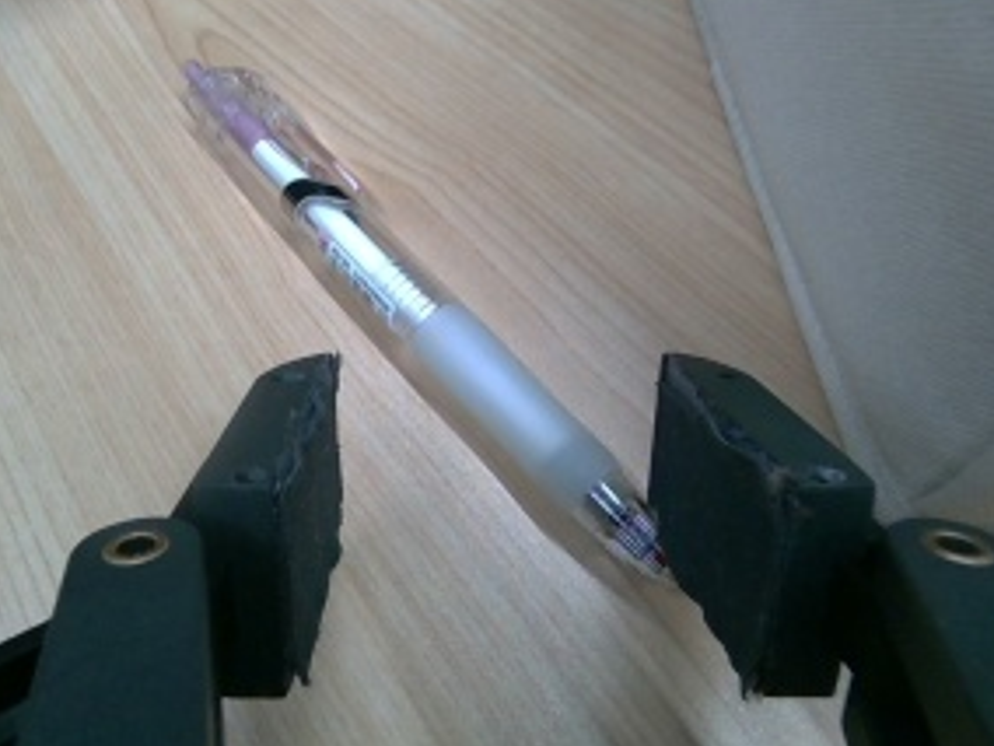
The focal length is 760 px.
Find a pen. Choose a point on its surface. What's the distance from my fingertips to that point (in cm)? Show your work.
Where the fingertips would meet: at (495, 411), depth ≈ 11.2 cm
Pen: at (544, 453), depth ≈ 11.2 cm
Ahead = object depth − fingertip depth = 11.2 − 11.2 = 0.0 cm
Right of the fingertips ≈ 0.7 cm
Down from the fingertips ≈ 0.6 cm
Straight-line distance = √(ahead² + right² + down²) = √(0.0² + 0.7² + 0.6²) = 0.9 cm
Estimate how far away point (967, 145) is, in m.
0.079
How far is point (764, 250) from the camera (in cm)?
14.3
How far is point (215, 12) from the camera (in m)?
0.198
